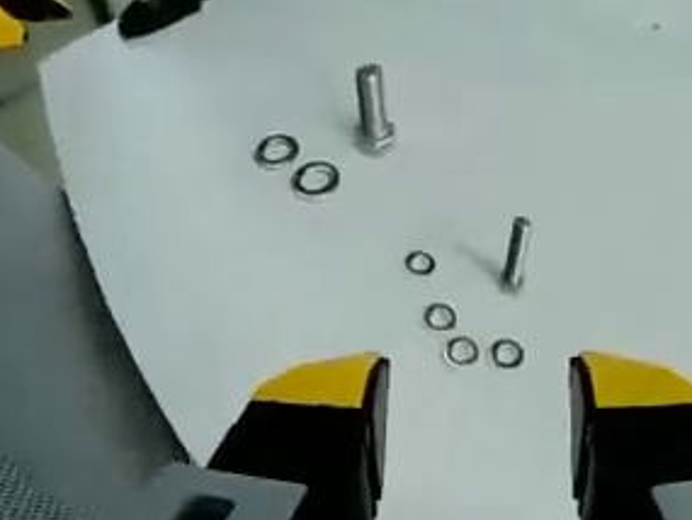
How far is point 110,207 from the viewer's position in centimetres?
38.5

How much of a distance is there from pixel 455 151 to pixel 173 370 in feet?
0.834

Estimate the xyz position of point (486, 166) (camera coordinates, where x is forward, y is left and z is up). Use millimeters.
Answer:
(363, -104, 68)

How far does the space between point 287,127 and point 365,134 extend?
7.5 cm

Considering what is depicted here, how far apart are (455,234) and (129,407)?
0.243 metres

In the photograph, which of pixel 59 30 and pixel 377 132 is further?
pixel 59 30

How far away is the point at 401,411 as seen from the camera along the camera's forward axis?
10.66 inches

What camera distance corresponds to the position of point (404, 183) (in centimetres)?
36.4

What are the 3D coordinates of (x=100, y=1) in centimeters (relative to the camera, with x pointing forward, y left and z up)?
(242.1, 147.7, 132.2)

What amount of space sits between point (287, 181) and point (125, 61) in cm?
29.5

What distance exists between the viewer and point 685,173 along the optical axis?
33.0 cm

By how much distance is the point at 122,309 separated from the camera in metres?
0.330

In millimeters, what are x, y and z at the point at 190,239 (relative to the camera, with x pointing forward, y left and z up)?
(358, 111, 10)

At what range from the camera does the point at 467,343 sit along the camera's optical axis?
0.287 metres

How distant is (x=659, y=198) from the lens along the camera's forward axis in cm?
32.2

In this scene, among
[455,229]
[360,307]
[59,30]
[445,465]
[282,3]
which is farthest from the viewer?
[59,30]

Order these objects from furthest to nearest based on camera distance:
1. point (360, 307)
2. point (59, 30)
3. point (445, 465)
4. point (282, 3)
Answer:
point (59, 30) → point (282, 3) → point (360, 307) → point (445, 465)

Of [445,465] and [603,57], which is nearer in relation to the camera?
[445,465]

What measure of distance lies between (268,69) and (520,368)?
0.358 m

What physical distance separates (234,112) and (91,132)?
15.3 centimetres

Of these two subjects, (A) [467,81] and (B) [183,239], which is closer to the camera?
(B) [183,239]

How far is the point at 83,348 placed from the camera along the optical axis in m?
0.317

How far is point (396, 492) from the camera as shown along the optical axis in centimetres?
24.6
